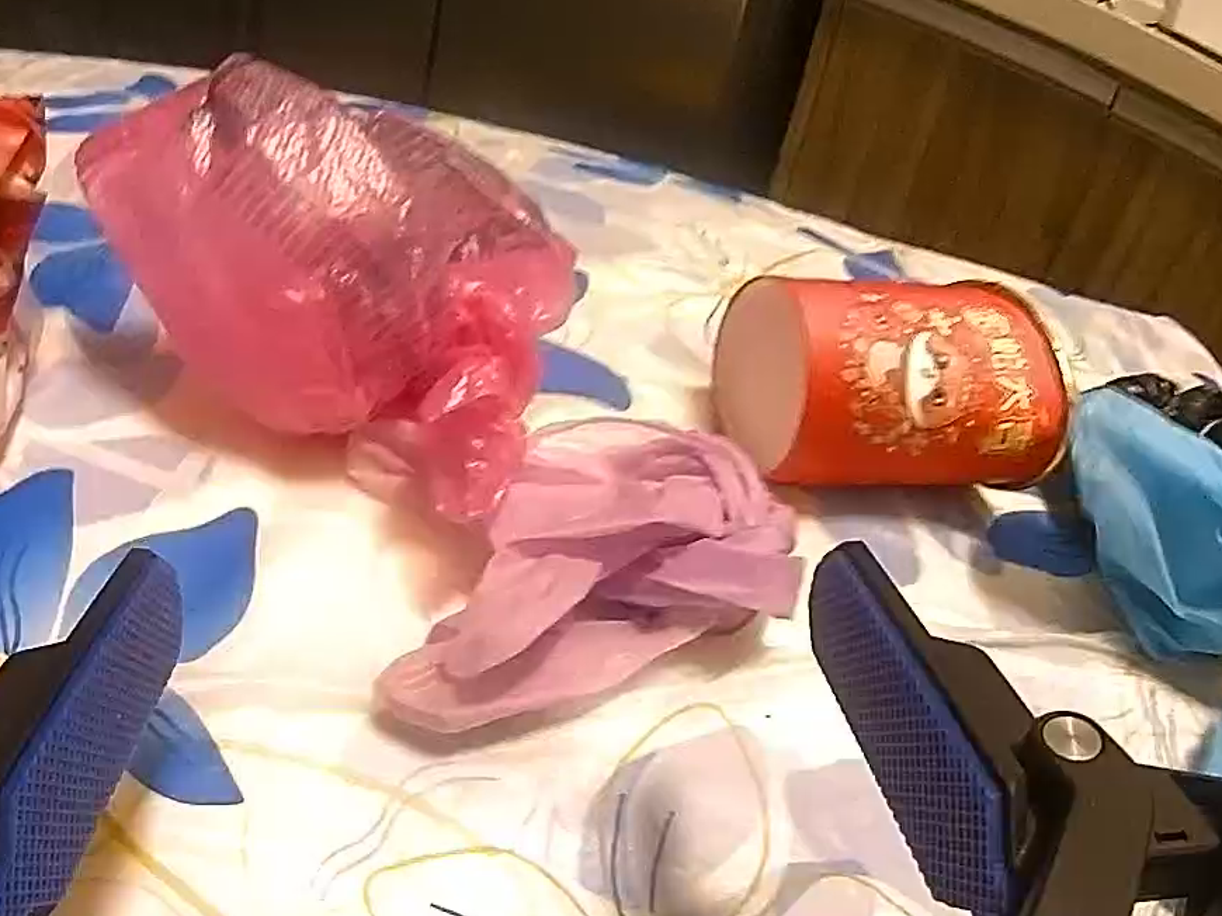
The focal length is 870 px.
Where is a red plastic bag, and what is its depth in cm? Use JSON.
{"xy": [330, 262], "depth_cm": 17.6}
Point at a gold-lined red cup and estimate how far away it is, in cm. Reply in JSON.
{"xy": [846, 382], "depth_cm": 19.2}
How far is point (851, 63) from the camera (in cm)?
80.2
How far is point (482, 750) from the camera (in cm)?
14.5
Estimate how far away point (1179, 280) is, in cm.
64.6
